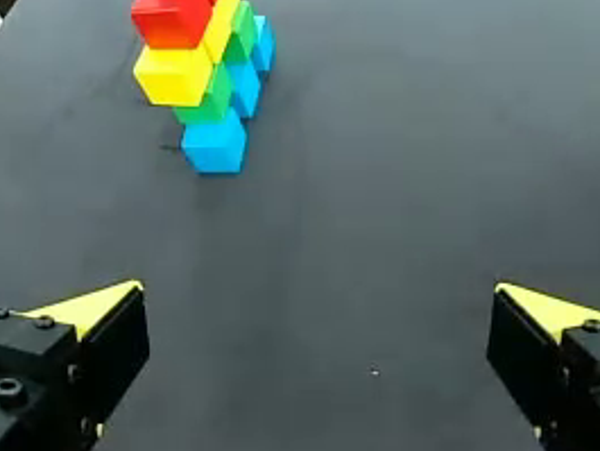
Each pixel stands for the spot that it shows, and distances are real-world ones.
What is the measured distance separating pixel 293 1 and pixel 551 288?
297 millimetres

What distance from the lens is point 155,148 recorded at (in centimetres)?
32.4

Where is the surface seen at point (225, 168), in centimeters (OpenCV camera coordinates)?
(-4.8, -3.5, 30.1)

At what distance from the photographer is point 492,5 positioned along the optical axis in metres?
0.330

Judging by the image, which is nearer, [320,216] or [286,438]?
[286,438]

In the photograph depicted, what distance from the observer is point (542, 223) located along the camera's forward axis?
0.839 ft

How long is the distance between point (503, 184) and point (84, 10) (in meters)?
0.419

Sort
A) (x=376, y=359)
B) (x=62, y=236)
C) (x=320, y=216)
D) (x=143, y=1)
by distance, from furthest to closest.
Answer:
(x=62, y=236), (x=320, y=216), (x=376, y=359), (x=143, y=1)

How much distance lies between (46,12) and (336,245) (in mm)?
407

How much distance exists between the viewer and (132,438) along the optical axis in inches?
9.62

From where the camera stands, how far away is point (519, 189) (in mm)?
267

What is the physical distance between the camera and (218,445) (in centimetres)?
23.8

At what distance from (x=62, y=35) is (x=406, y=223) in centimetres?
37.2

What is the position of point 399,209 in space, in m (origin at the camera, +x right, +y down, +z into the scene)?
(0.058, -0.008, 0.276)

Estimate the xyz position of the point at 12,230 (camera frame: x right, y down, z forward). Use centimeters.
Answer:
(-21.7, 1.5, 31.6)

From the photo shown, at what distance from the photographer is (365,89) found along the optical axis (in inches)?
12.42

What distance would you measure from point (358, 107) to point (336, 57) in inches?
1.99

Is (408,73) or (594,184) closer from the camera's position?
(594,184)

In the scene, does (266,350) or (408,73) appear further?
(408,73)

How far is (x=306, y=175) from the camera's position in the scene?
0.296 meters

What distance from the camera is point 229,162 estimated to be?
29.5 cm

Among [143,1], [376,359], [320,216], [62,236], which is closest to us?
[143,1]

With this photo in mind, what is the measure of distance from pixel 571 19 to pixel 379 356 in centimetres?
29.6
